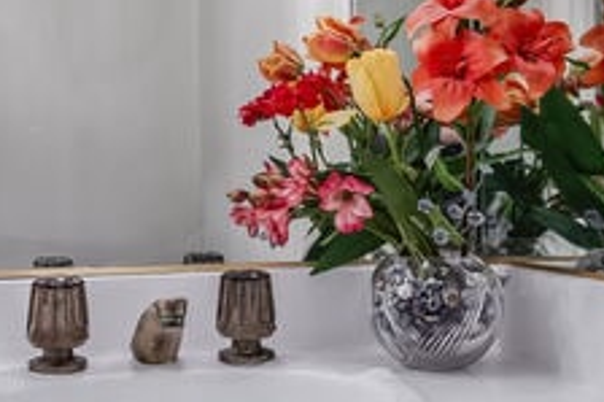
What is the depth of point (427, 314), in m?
1.092
